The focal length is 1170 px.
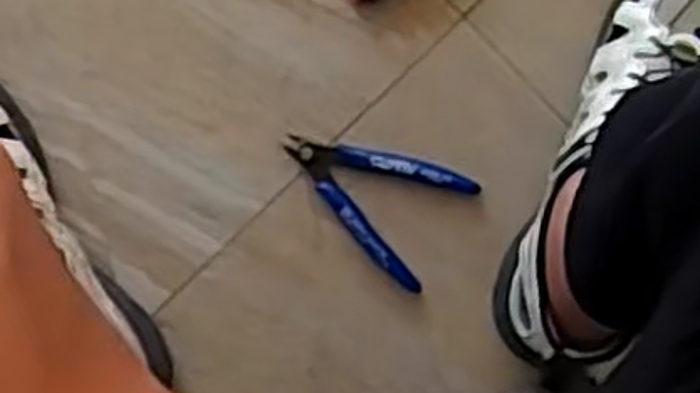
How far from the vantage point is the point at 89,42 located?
755mm

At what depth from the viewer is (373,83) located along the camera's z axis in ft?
2.447

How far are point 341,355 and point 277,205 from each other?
106 millimetres

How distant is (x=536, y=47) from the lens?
0.741 m

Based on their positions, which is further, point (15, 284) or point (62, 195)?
point (62, 195)

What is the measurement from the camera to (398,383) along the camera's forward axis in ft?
2.490

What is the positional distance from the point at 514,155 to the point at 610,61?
9.3 centimetres

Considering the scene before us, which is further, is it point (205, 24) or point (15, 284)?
point (205, 24)

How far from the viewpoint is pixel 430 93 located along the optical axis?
747mm

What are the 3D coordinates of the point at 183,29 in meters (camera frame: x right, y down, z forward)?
(-0.107, -0.107, 0.746)

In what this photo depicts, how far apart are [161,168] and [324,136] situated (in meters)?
0.108

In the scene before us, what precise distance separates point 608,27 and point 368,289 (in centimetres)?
22.2

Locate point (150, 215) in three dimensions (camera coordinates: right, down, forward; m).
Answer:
(-0.130, 0.013, 0.755)

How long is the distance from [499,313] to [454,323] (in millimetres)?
43

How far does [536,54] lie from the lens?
29.21 inches

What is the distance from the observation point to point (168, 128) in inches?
29.61

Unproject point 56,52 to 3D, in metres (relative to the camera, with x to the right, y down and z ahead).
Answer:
(-0.193, -0.094, 0.761)

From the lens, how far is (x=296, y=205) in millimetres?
753

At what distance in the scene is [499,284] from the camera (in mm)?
723

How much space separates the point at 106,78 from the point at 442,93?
0.715 feet

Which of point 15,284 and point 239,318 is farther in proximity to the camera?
point 239,318
